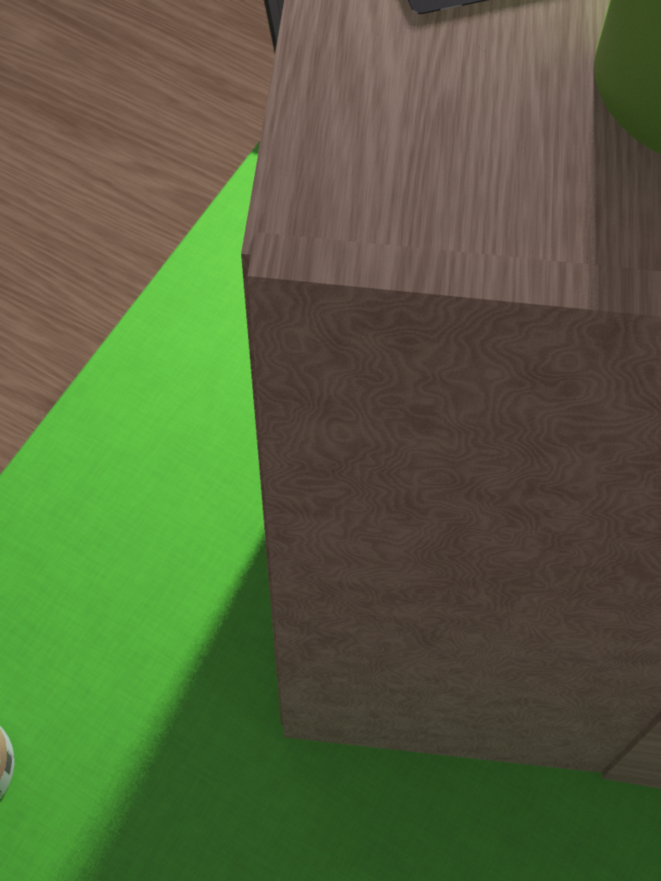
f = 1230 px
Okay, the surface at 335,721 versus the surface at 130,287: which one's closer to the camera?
The surface at 335,721.

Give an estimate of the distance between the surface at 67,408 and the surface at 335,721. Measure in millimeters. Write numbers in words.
Three hundred eighty-seven millimetres.

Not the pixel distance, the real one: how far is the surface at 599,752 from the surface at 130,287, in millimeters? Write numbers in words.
One thousand two hundred fifty-seven millimetres.

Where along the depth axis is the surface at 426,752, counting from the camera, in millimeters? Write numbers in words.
Nine hundred sixty-three millimetres.

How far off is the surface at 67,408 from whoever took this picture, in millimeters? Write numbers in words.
One thousand one hundred one millimetres.

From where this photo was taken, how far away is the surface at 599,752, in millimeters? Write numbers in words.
Nine hundred six millimetres.

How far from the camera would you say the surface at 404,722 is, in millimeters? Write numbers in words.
Eight hundred eighty-nine millimetres.

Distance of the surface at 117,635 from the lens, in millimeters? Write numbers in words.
One thousand six millimetres.

